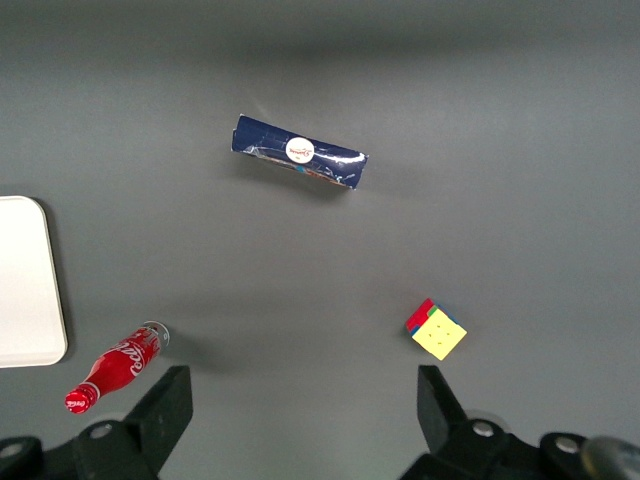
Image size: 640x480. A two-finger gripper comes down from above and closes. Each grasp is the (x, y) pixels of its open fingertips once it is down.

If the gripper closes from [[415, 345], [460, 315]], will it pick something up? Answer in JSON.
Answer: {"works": true}

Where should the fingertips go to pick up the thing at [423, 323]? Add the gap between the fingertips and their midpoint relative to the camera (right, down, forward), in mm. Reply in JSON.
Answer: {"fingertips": [[414, 348], [453, 305]], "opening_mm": 88, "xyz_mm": [163, 130, 578]}

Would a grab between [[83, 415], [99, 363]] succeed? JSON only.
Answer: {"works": true}

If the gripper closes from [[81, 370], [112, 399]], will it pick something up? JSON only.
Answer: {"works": true}

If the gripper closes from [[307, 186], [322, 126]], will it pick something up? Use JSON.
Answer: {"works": true}

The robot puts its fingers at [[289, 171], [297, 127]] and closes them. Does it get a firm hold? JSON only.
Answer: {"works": true}

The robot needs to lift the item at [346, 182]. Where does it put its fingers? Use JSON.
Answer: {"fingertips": [[293, 174], [307, 129]]}

